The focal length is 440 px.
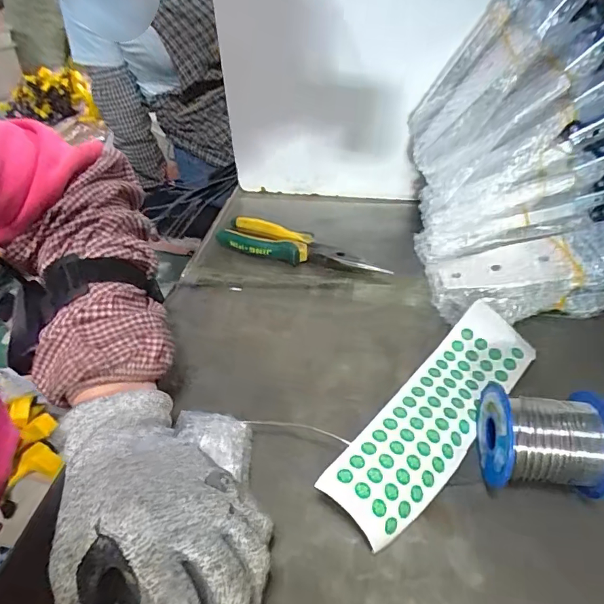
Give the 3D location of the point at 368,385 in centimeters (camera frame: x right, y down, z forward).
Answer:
(5.2, 6.6, 34.6)

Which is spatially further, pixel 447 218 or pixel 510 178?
pixel 447 218

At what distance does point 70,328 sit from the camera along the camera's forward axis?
283 mm

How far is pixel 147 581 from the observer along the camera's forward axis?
18.6cm

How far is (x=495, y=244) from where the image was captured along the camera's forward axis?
425mm

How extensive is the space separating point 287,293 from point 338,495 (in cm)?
22.4

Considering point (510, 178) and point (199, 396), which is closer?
point (199, 396)

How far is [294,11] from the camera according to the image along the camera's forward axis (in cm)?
63.4

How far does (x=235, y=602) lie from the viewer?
7.60 inches

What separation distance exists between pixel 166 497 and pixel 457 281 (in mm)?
297

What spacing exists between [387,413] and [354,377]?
0.055 m

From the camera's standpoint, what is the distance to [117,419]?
0.865 feet

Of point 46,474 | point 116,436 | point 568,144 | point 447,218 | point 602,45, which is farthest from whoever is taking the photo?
point 46,474

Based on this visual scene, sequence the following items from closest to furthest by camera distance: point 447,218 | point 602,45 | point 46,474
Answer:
1. point 602,45
2. point 447,218
3. point 46,474

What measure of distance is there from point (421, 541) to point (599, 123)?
0.350 meters

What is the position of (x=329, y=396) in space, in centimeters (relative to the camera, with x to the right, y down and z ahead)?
(2.2, 7.4, 34.6)

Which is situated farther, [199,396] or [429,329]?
[429,329]

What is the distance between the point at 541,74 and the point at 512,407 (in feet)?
0.867

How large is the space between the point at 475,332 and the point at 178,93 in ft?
3.079

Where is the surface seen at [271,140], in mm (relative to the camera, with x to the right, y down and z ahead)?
(-40, -211, 580)

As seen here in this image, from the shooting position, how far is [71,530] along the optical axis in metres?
0.216

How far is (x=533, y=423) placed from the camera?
10.56 inches

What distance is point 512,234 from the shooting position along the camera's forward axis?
1.387 ft
